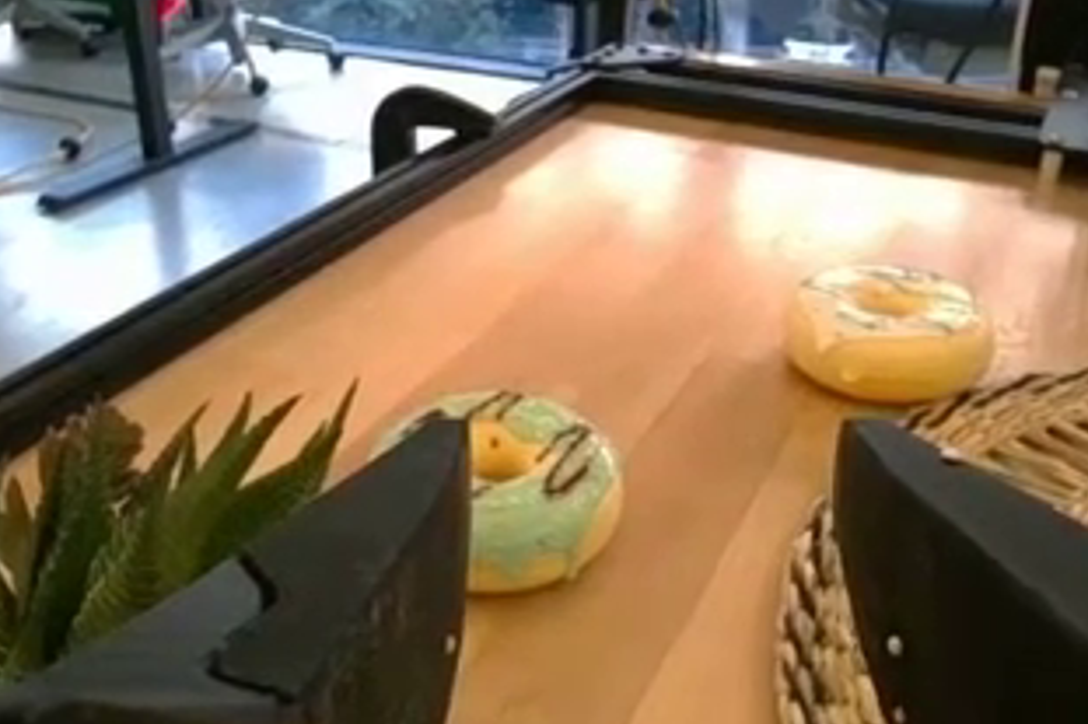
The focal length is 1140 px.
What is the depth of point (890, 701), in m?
0.093
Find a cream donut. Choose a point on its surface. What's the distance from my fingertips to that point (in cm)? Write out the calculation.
Where the fingertips would meet: at (665, 479), depth ~ 11.0 cm
Cream donut: at (893, 323), depth ~ 44.2 cm
Ahead = object depth - fingertip depth = 44.2 - 11.0 = 33.2 cm
Right of the fingertips ~ 12.0 cm
Down from the fingertips ~ -0.2 cm
Distance = sqrt(ahead**2 + right**2 + down**2) = sqrt(33.2**2 + 12.0**2 + (-0.2)**2) = 35.3 cm
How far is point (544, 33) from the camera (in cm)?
372.1
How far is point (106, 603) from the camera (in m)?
0.189
